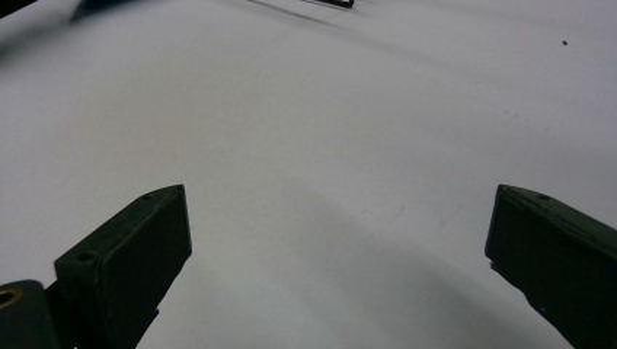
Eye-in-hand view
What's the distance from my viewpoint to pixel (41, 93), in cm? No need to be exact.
The z-distance from the camera to pixel (41, 93) is 30 cm.
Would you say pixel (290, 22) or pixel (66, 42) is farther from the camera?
Between pixel (66, 42) and pixel (290, 22), the one that lies farther from the camera is pixel (66, 42).
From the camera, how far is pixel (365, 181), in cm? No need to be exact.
From the viewpoint of this photo, pixel (365, 181) is 16 cm away.
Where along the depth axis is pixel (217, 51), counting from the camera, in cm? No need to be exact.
The camera is separated from pixel (217, 51) by 27 cm.
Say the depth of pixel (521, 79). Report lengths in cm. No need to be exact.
The camera's distance to pixel (521, 79) comes out to 18 cm.
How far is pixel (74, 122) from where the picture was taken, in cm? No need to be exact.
Measured from the camera, pixel (74, 122) is 25 cm away.
